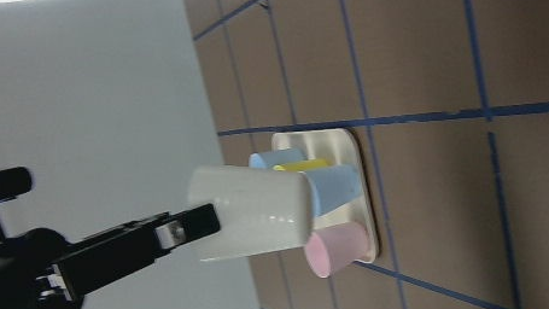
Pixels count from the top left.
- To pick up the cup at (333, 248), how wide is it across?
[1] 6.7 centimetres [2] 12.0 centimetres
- 1
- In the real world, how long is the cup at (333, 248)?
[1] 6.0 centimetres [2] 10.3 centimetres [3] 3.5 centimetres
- 2
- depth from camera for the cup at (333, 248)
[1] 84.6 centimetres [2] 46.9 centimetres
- 1
